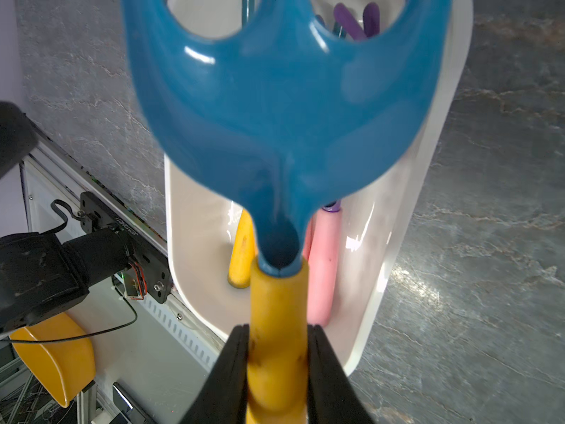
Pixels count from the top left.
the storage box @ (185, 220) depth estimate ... 7.8 inches
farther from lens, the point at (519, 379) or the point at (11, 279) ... the point at (11, 279)
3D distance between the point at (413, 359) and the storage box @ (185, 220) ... 8.6 inches
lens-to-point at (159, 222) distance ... 11.9 inches
